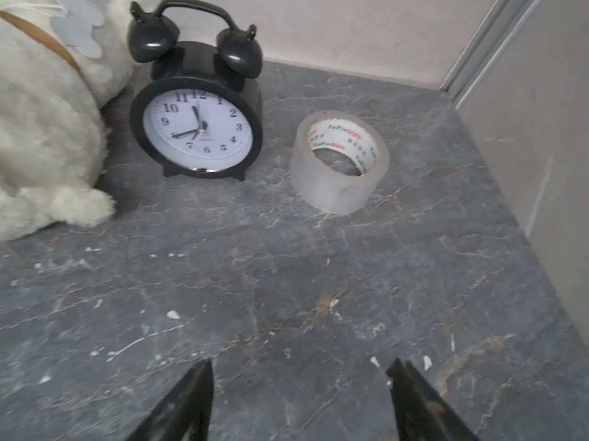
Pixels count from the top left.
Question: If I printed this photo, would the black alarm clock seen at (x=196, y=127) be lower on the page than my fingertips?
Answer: No.

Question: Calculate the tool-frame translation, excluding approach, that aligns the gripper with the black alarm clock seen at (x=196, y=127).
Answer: Left 9.5cm / up 4.5cm.

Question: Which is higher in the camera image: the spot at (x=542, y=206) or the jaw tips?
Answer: The spot at (x=542, y=206).

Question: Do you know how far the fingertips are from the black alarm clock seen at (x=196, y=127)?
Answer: 20.6cm.

